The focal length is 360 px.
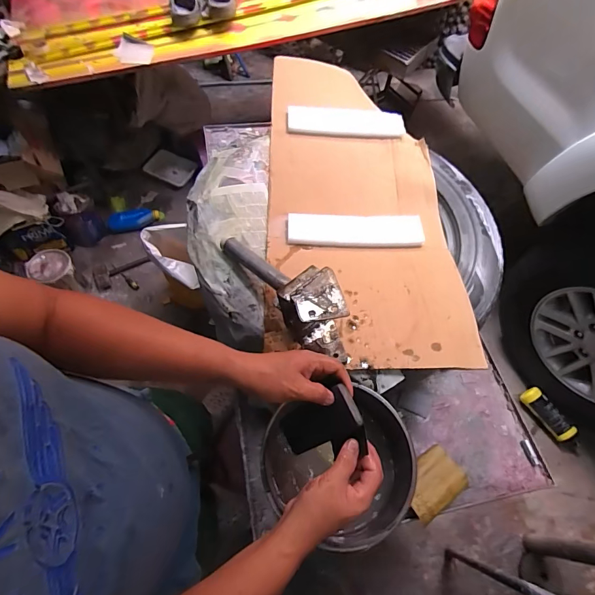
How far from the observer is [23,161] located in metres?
1.445

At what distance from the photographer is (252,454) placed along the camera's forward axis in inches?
29.19

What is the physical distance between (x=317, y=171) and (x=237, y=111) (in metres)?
1.717

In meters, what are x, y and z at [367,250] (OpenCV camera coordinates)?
(0.149, -0.099, 0.769)

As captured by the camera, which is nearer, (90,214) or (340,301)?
(340,301)

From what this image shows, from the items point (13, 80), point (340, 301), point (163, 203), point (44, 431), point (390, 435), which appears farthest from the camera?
point (163, 203)

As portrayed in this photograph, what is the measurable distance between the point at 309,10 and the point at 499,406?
155.4cm

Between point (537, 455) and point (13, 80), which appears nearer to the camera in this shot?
point (537, 455)

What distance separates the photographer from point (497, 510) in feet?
4.476

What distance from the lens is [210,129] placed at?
1.212 m

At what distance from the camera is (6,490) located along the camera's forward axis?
232 mm

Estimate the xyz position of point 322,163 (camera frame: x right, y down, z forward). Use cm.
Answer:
(6.0, -31.8, 86.5)

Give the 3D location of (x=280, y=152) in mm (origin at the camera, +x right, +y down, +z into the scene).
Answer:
(-41, -345, 866)

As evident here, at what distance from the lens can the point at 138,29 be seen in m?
1.347

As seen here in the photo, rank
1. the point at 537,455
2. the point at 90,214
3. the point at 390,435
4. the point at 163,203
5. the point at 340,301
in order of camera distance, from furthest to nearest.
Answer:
the point at 163,203 → the point at 90,214 → the point at 537,455 → the point at 390,435 → the point at 340,301

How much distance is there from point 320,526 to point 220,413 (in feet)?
3.417

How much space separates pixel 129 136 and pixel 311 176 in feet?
5.046

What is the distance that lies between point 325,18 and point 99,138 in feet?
4.163

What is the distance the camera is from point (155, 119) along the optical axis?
6.730 ft

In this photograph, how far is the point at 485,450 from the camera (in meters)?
0.788

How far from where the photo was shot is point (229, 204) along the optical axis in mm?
765

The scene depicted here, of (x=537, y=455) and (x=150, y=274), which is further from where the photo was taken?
(x=150, y=274)

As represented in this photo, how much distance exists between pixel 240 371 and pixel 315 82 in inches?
33.89
